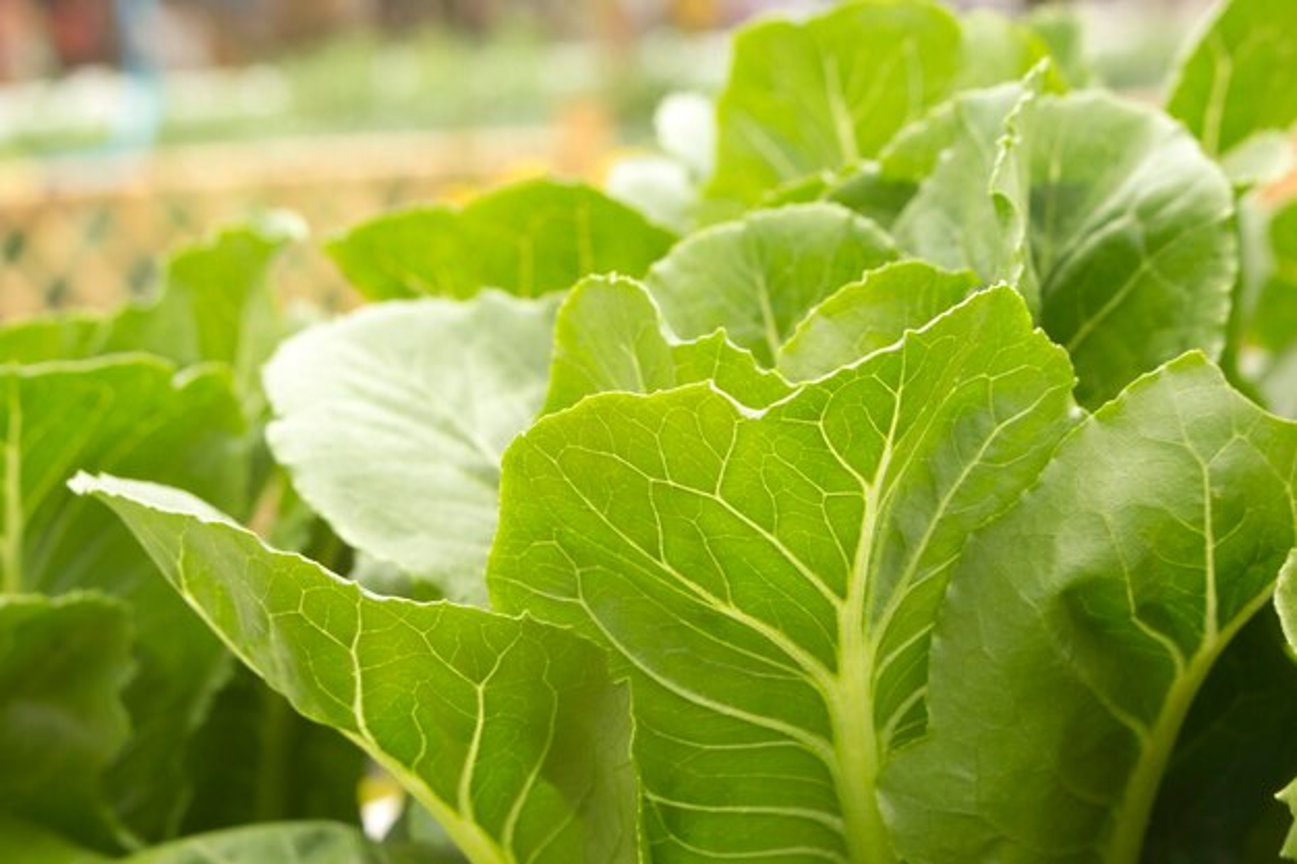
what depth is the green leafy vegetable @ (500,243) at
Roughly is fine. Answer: The green leafy vegetable @ (500,243) sits about 36 in away.
